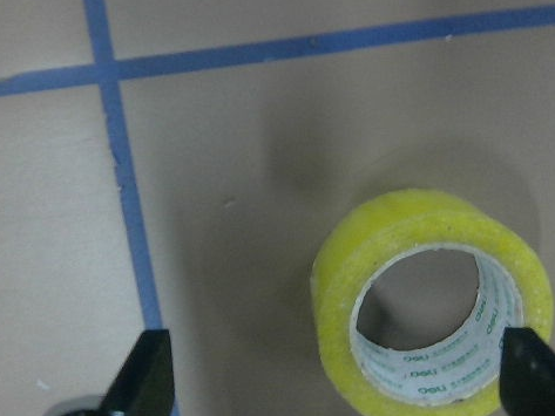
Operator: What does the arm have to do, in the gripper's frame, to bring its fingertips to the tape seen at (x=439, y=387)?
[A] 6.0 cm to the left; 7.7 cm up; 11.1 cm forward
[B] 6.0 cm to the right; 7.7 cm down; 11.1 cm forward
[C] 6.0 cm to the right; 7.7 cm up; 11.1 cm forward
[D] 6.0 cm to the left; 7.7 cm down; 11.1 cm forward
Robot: B
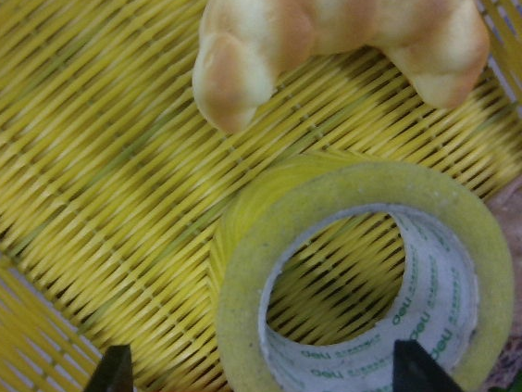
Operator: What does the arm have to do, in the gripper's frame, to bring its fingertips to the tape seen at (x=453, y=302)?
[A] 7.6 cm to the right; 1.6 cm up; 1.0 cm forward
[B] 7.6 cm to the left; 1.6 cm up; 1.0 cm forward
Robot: A
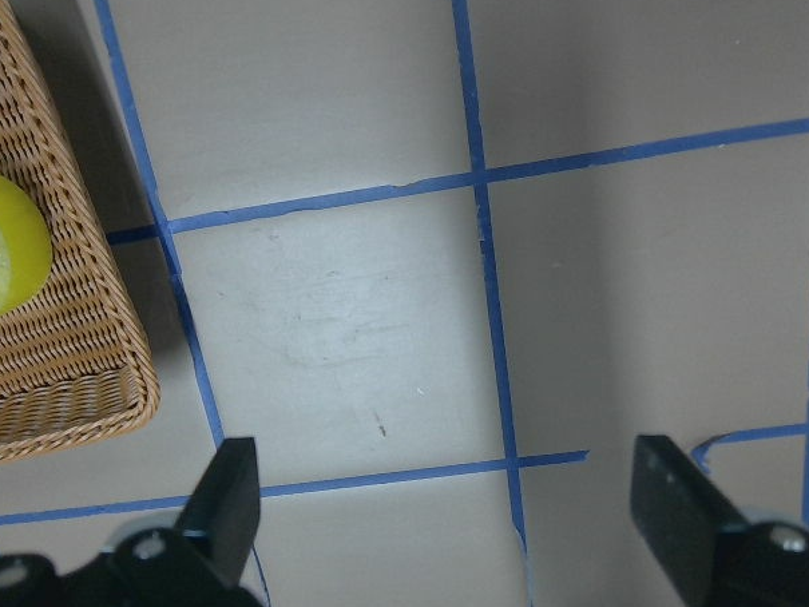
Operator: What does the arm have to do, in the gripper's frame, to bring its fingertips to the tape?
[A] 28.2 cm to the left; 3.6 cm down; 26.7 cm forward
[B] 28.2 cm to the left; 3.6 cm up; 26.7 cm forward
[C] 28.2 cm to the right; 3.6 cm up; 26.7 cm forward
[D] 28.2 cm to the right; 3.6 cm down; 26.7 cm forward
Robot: B
